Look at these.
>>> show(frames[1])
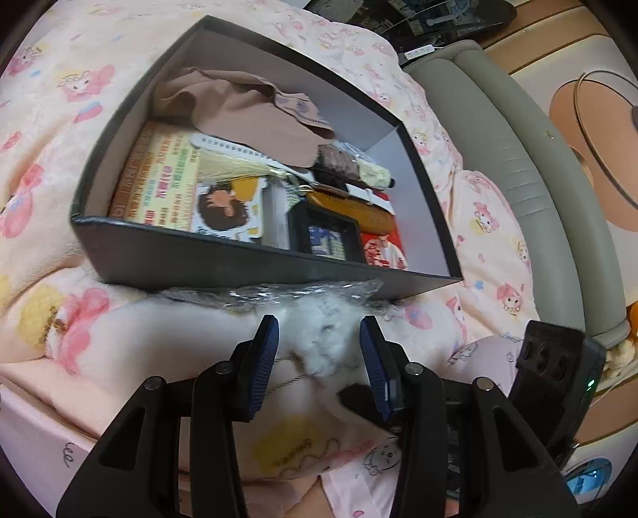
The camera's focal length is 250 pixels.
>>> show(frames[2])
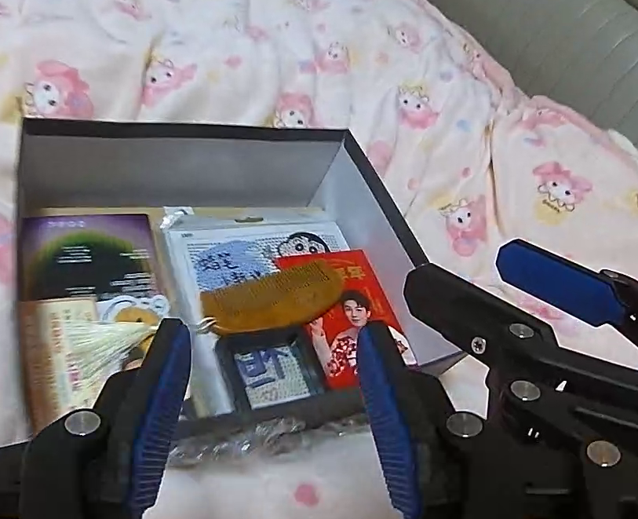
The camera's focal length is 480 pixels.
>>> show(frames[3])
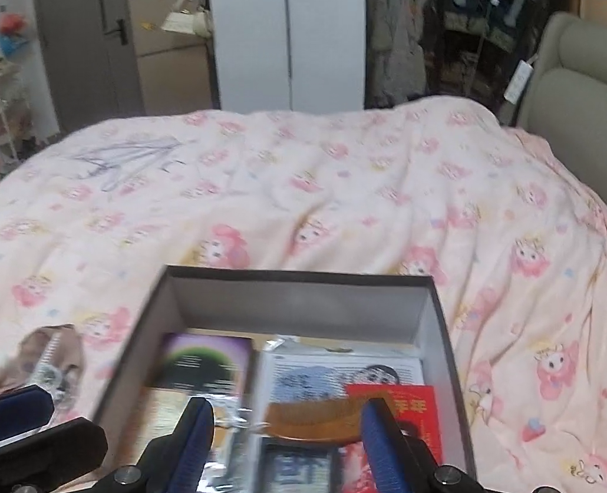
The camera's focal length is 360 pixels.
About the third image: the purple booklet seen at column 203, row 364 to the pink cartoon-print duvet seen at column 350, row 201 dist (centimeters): 42
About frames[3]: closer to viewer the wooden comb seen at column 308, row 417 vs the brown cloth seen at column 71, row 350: wooden comb
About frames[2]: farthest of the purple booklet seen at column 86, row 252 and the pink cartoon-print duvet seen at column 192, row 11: pink cartoon-print duvet
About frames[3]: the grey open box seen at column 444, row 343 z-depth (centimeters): 31
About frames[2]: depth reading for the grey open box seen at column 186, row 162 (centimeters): 40
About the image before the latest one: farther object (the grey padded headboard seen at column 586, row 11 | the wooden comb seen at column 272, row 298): grey padded headboard
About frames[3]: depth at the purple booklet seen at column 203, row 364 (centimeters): 35
